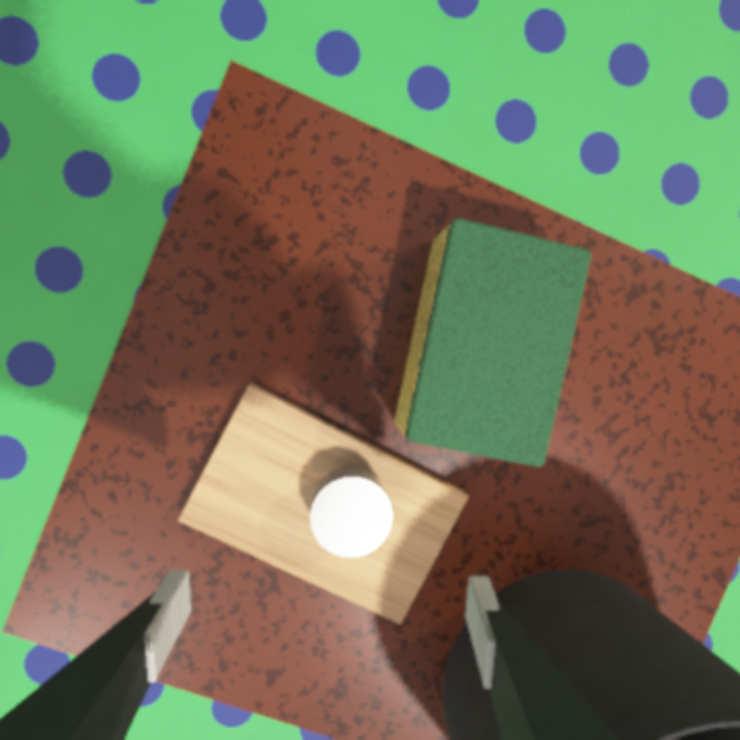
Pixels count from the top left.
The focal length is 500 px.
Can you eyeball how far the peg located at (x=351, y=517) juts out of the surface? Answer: 0.017 m
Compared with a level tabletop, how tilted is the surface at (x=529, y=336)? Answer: 0 deg
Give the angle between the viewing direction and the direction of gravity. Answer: 6 deg
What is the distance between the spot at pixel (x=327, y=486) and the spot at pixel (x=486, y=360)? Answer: 0.082 m
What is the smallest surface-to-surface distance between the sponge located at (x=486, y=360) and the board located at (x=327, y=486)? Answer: 0.013 m
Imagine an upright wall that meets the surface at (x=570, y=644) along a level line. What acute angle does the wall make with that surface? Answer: 2 deg
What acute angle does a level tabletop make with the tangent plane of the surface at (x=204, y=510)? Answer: 0 deg
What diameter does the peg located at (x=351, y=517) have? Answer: 0.034 m
